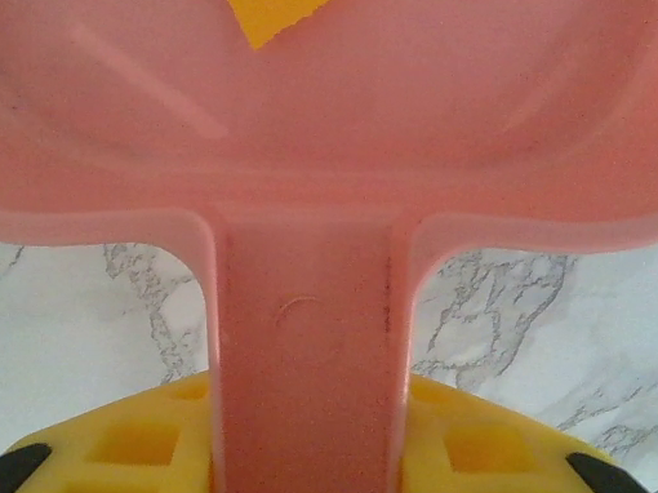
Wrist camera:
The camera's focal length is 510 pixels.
From the lens, the pink dustpan seen at (x=306, y=190) is about 86 mm away.
From the lens, the spot at pixel (x=56, y=385) is about 142 mm away.
From the lens, the spot at pixel (x=635, y=20) is about 85 mm away.
From the lens, the spot at pixel (x=538, y=276) is about 133 mm away.
From the lens, the spot at pixel (x=465, y=129) is about 92 mm away.
